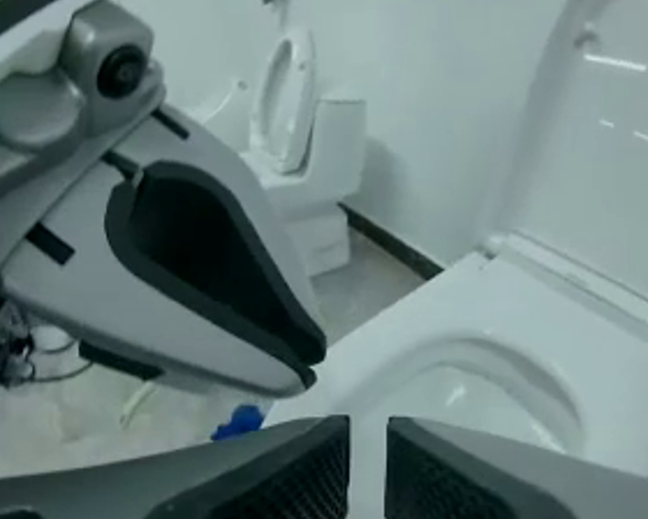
Which is nearer to the camera, would you say: the point at (417, 107) or the point at (91, 86)?
The point at (91, 86)

How far is the point at (290, 19) located from the point at (322, 279) (centimetres)?
130.0 cm

What's the distance from my viewpoint to the point at (322, 279) (centimetres)?
128.9 cm

